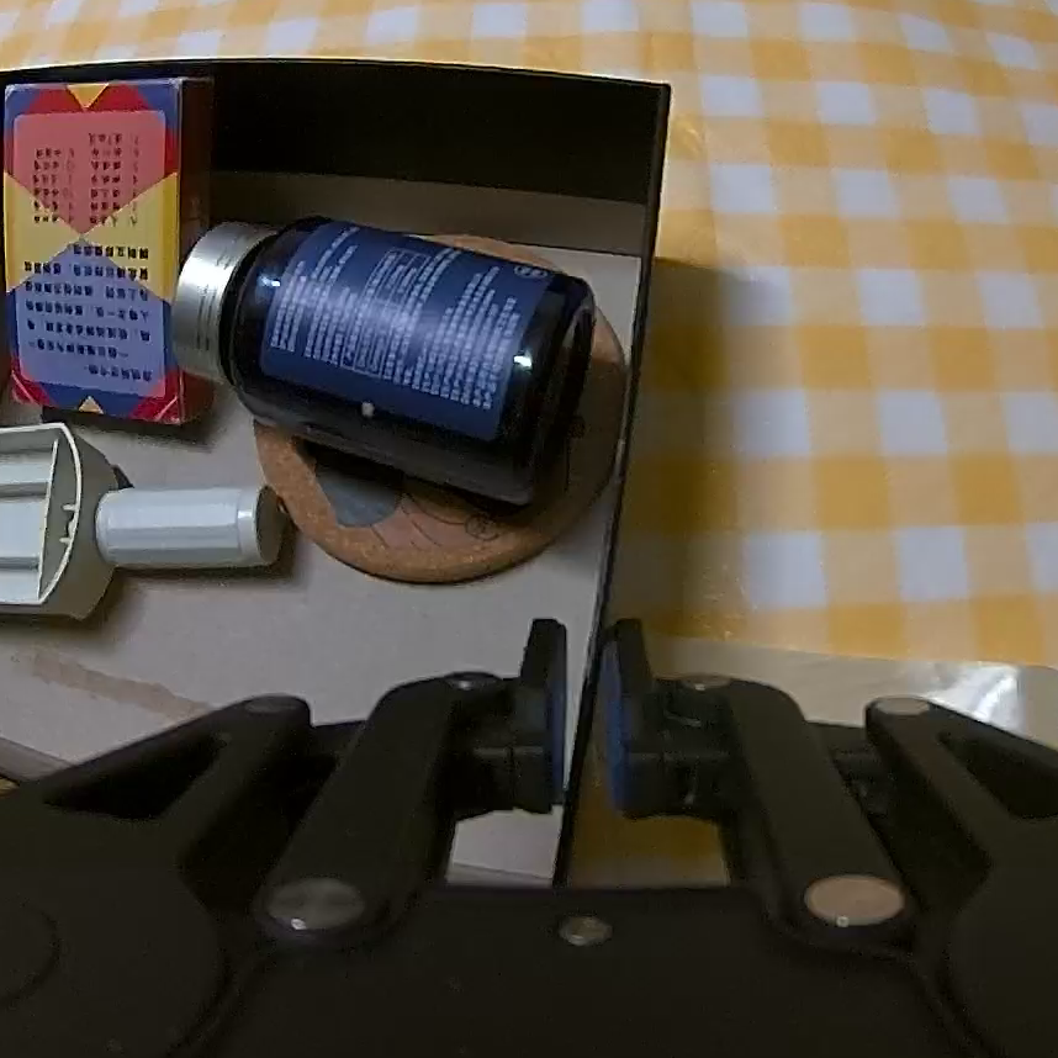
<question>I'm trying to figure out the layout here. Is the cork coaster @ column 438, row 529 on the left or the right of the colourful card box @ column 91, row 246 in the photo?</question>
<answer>right</answer>
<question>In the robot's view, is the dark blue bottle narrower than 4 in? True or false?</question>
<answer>true</answer>
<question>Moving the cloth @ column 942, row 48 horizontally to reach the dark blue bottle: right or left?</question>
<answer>left</answer>
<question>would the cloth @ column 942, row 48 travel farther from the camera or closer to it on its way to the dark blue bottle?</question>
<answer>closer</answer>
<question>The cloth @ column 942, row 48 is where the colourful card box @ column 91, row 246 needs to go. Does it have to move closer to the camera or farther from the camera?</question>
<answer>farther</answer>
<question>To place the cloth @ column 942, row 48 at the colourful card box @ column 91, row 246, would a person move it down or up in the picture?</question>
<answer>down</answer>
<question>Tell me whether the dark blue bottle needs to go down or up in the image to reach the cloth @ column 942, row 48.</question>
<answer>up</answer>
